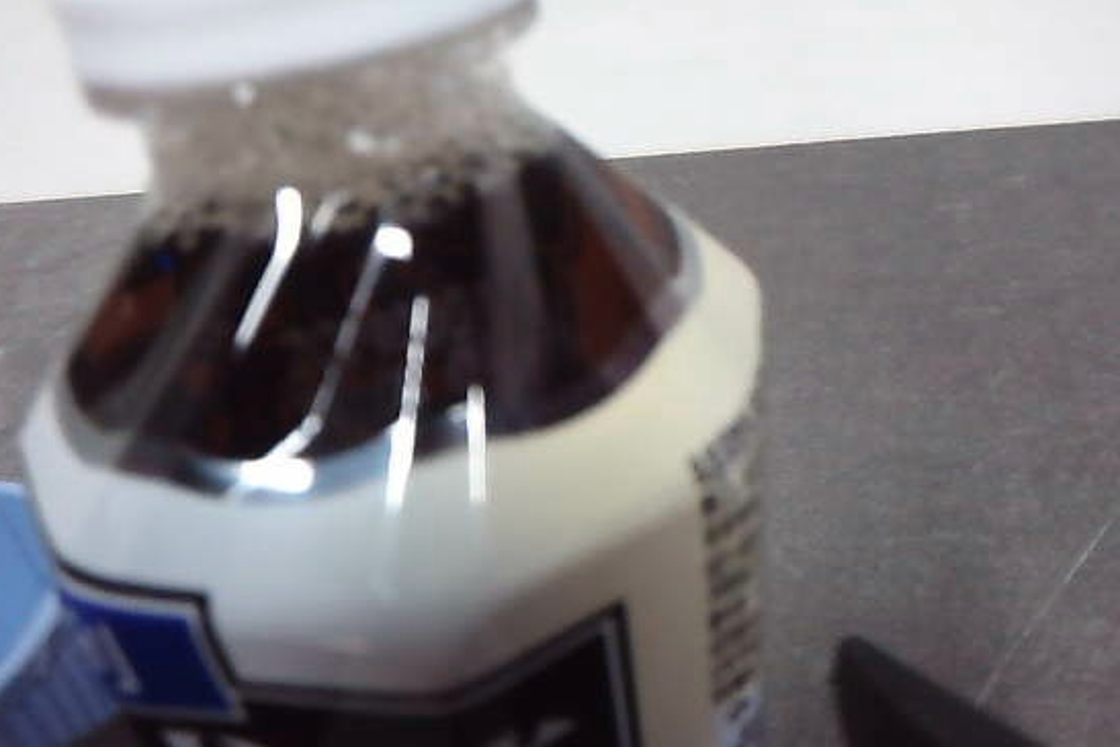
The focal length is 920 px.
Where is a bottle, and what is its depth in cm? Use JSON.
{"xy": [392, 441], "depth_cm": 6.2}
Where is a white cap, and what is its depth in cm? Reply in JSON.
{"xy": [150, 23], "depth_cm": 5.3}
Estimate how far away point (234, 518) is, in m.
0.06
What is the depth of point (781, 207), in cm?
48.6
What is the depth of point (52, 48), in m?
0.60
